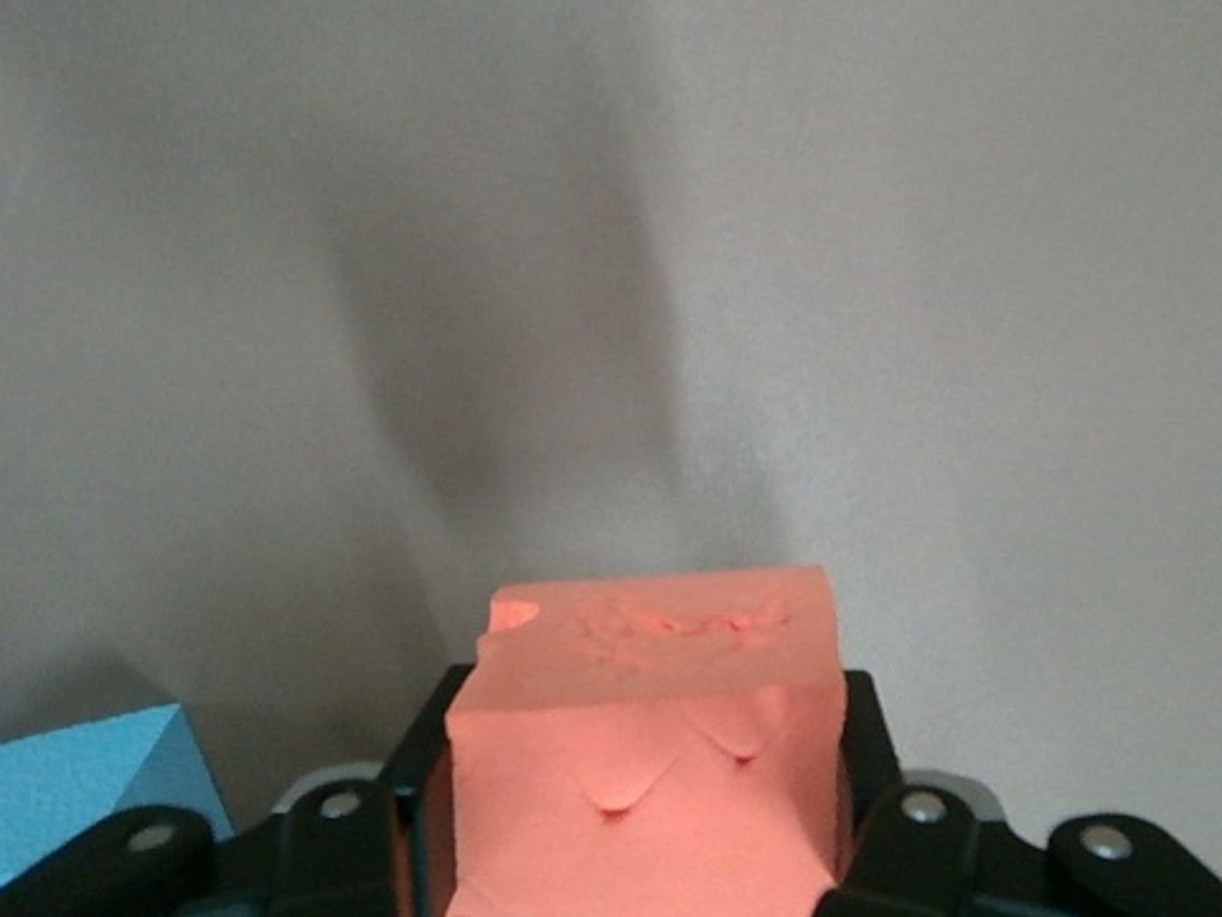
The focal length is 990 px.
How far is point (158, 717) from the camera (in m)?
0.269
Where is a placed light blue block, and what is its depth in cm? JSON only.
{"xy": [8, 803], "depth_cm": 24.3}
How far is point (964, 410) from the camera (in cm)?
28.5
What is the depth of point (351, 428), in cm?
26.0
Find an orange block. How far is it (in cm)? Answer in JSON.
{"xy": [641, 722], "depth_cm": 12.9}
